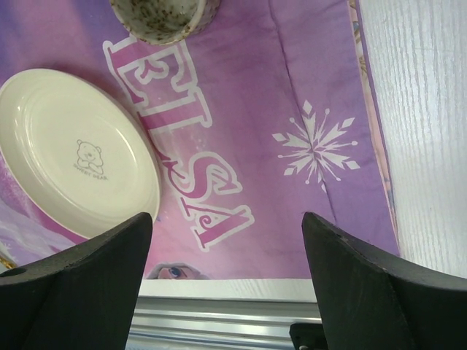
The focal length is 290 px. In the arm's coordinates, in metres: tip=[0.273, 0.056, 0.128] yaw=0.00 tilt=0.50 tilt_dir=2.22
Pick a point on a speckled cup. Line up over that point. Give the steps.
Speckled cup: at (159, 22)
Spot straight below the gripper: (268, 144)
Gap right in the image ≈ -0.090 m
Gap up in the image ≈ 0.091 m
Image right, in the arm's axes = (cos(yaw), sin(yaw)) = (cos(0.00), sin(0.00)) = (1.000, 0.000)
Image up, in the arm's axes = (-sin(yaw), cos(yaw)) = (0.000, 1.000)
Move = gap right * image right + gap up * image up = -0.090 * (1.000, 0.000) + 0.091 * (0.000, 1.000) = (-0.090, 0.091) m
New position = tip + move = (0.273, 0.056) + (-0.090, 0.091) = (0.183, 0.147) m
Length of the move = sqrt((-0.090)^2 + 0.091^2) = 0.128 m
Lined up to begin with (within 0.02 m)? 0.128 >= 0.02, so no
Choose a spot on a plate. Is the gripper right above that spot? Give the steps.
Plate: at (76, 152)
Spot straight below the gripper: (268, 144)
Gap right in the image ≈ -0.211 m
Gap up in the image ≈ -0.037 m
Image right, in the arm's axes = (cos(yaw), sin(yaw)) = (cos(0.00), sin(0.00)) = (1.000, 0.000)
Image up, in the arm's axes = (-sin(yaw), cos(yaw)) = (0.000, 1.000)
Move = gap right * image right + gap up * image up = -0.211 * (1.000, 0.000) + (-0.037) * (0.000, 1.000) = (-0.211, -0.037) m
New position = tip + move = (0.273, 0.056) + (-0.211, -0.037) = (0.062, 0.019) m
Length of the move = sqrt((-0.211)^2 + (-0.037)^2) = 0.214 m
Lined up (within 0.02 m)? 0.214 >= 0.02, so no
